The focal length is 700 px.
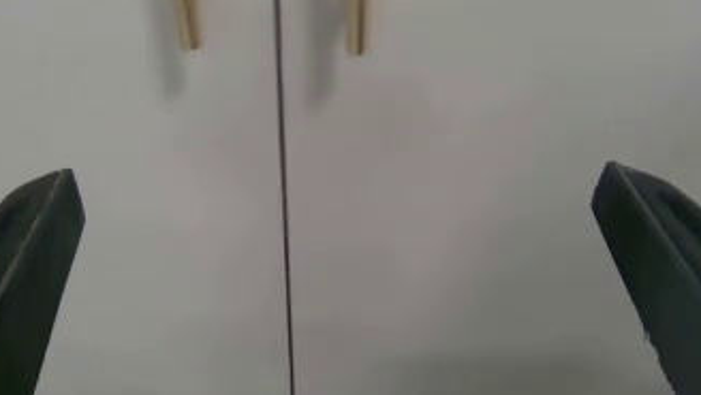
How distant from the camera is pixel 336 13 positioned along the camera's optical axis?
13.13 inches

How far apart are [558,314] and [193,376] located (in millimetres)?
289

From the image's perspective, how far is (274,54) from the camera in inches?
13.77

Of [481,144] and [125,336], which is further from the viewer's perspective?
[125,336]

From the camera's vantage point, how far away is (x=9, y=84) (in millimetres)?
359

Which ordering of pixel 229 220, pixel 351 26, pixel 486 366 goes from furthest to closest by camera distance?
pixel 486 366, pixel 229 220, pixel 351 26

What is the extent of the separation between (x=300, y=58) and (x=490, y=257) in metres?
0.19

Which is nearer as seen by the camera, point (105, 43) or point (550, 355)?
point (105, 43)

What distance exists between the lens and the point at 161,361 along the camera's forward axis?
54.0cm

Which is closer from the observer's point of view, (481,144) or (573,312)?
(481,144)

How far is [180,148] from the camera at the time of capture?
1.279 ft

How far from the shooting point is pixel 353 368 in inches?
21.43

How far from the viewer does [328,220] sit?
43.0 cm

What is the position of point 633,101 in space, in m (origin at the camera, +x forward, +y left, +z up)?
(0.371, -0.145, 0.050)

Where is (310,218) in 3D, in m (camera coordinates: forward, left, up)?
(0.429, 0.026, -0.013)

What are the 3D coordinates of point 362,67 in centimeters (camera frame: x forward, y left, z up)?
(35.5, -0.5, 6.6)

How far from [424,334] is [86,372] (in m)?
0.28

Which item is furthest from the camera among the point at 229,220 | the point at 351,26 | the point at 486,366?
the point at 486,366

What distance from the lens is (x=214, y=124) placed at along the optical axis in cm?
38.0

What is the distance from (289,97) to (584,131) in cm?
16.0

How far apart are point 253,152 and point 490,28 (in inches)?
5.69

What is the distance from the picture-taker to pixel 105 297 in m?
0.48

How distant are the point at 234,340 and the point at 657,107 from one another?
0.33 m
